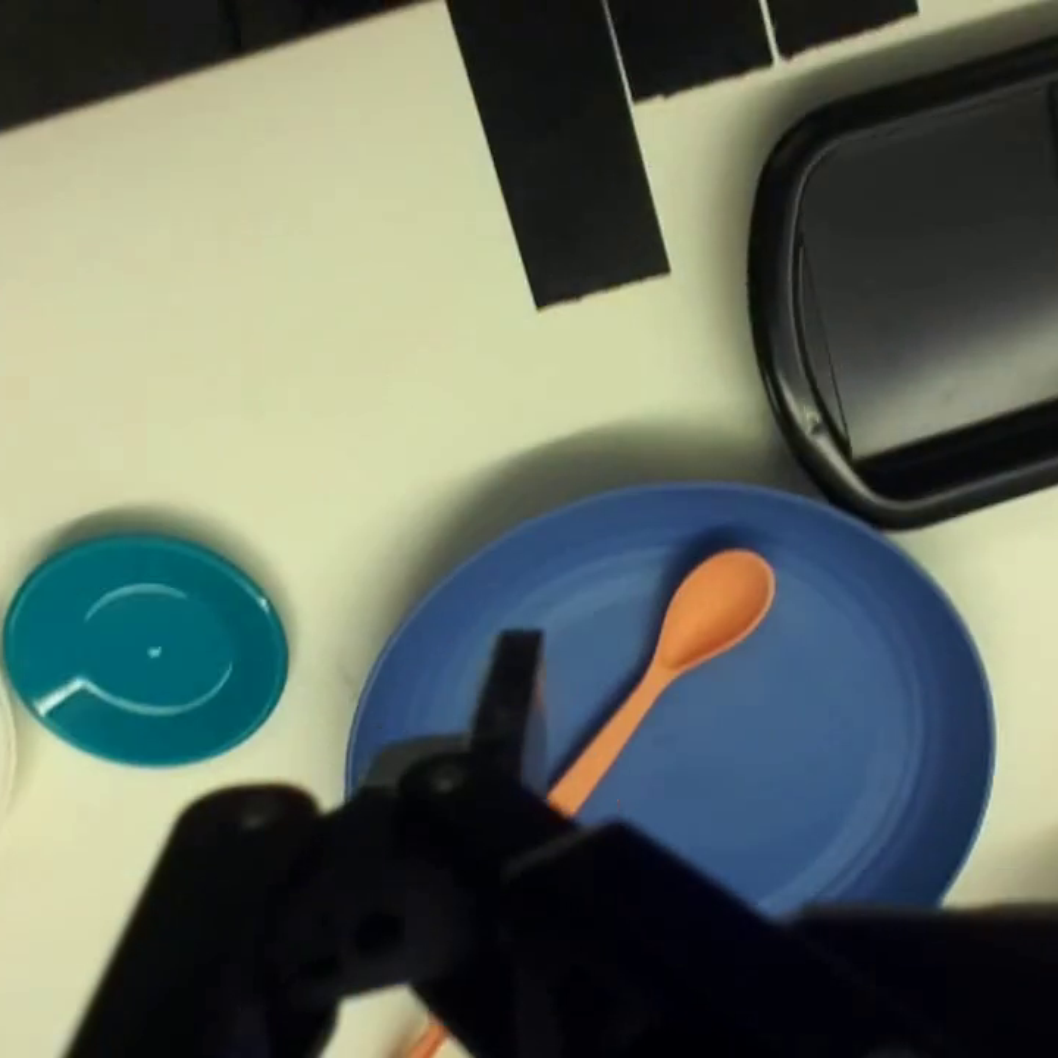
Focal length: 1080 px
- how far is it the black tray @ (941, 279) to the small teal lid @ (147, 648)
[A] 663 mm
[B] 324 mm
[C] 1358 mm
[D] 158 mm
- B
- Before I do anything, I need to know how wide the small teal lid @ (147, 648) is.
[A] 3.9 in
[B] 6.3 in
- A
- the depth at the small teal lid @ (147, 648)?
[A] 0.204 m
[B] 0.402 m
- B
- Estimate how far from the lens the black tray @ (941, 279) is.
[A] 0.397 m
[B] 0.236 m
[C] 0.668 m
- A
